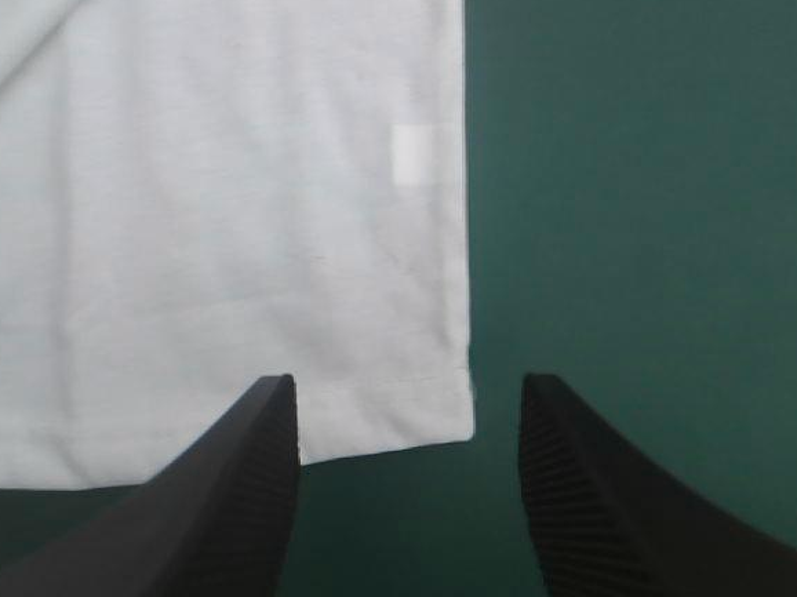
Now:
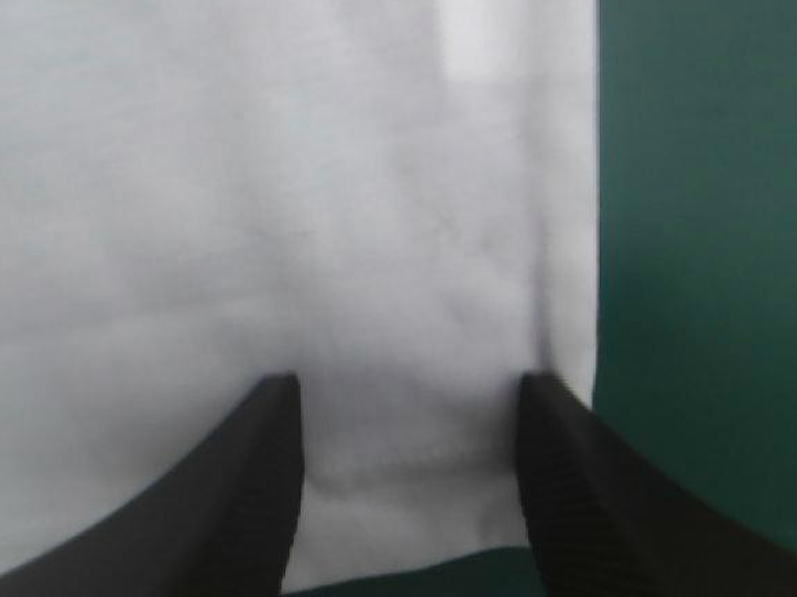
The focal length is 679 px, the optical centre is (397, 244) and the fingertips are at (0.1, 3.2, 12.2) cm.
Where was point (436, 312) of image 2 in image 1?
[384, 302]
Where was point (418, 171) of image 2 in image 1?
[378, 229]
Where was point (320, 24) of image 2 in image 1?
[337, 157]
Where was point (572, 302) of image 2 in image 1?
[455, 297]
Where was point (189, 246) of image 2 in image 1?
[256, 263]
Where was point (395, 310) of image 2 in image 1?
[363, 301]
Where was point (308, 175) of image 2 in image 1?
[323, 228]
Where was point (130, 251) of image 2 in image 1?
[224, 265]
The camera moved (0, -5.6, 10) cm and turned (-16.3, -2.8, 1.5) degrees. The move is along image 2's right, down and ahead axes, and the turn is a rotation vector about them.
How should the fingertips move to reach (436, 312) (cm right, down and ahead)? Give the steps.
In image 1: (384, 302)
Lens distortion: small
Without the rotation = (384, 302) rotated by (16.3, 2.8, -1.5) degrees = (416, 107)
Shift in y = 107 − 312 = -205 px
Pixels from centre = 107 − 244 = -137 px
Depth = (focal length × move down − pixels from centre × move ahead) ÷ shift = (679 × (-5.6) − (-137) × 10) ÷ (-205) = (-3802.4 − (-1370)) ÷ (-205) = -2432.4 ÷ (-205) = 11.9 cm
Right of the camera = (x − centre x) × depth ÷ focal length = (436 − 397) × 11.9 ÷ 679 = 0.7 cm
Down from the camera = (y − centre y) × depth ÷ focal length = (312 − 244) × 11.9 ÷ 679 = 1.2 cm
Offset = (right, down, depth) − fingertips = (0.7, 1.2, 11.9) − (0.1, 3.2, 12.2) = (0.6, -2.0, -0.3) cm
Would closing now pinch that exact spot? no
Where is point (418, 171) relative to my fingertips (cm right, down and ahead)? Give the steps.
In image 1: (378, 229)
Lens distortion: small
Without the rotation = (378, 229) rotated by (16.3, 2.8, -1.5) degrees = (408, 29)
Shift in y = 29 − 171 = -142 px
Pixels from centre = 29 − 244 = -215 px
Depth = (focal length × move down − pixels from centre × move ahead) ÷ shift = (679 × (-5.6) − (-215) × 10) ÷ (-142) = (-3802.4 − (-2150)) ÷ (-142) = -1652.4 ÷ (-142) = 11.6 cm
Right of the camera = (x − centre x) × depth ÷ focal length = (418 − 397) × 11.6 ÷ 679 = 0.4 cm
Down from the camera = (y − centre y) × depth ÷ focal length = (171 − 244) × 11.6 ÷ 679 = -1.2 cm
Offset = (right, down, depth) − fingertips = (0.4, -1.2, 11.6) − (0.1, 3.2, 12.2) = (0.3, -4.4, -0.6) cm
Would closing now pinch that exact spot? no
